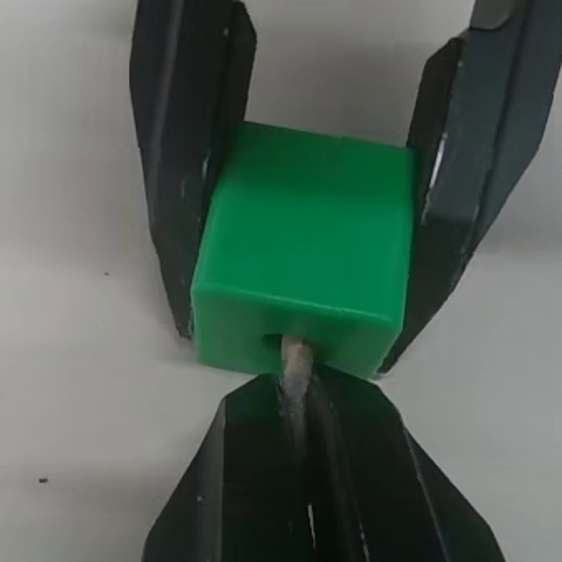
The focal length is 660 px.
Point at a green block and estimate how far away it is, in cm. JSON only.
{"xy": [307, 241], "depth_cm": 8.8}
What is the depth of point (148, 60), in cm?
8.9
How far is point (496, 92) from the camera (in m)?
0.085
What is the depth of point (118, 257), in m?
0.117
